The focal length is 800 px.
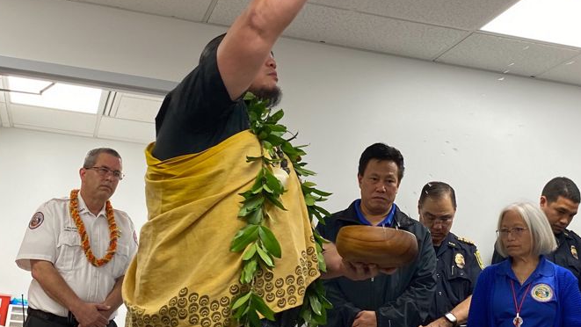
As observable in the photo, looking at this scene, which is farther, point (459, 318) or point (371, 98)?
point (371, 98)

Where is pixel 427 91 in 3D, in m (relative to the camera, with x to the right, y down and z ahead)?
(0.93, -0.49, 5.35)

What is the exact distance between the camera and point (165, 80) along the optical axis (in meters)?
4.84

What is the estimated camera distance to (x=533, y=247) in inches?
147

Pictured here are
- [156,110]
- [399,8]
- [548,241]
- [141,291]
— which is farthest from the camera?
[156,110]

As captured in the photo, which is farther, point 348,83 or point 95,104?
point 95,104

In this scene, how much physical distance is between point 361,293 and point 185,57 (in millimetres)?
1976

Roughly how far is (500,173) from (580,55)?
940 millimetres

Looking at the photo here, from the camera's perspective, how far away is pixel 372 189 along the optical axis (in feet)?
12.7

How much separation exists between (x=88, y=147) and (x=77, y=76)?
13.7 ft

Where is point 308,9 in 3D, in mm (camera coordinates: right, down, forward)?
(105, -915, 4677)

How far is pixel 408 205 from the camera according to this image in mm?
5087

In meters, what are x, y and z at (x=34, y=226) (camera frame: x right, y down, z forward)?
(-1.30, 0.32, 4.12)

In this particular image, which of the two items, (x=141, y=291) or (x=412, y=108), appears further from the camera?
(x=412, y=108)

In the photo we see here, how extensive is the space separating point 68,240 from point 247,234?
106 inches

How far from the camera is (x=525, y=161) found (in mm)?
5421

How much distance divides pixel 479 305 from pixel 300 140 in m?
1.69

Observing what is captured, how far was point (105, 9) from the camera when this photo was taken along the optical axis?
485 cm

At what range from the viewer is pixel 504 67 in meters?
5.40

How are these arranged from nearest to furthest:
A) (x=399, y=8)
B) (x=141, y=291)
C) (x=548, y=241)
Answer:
1. (x=141, y=291)
2. (x=548, y=241)
3. (x=399, y=8)

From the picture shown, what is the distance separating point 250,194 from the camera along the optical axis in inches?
66.8

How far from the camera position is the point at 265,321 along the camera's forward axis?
5.58 ft

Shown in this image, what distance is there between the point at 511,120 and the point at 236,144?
13.4ft
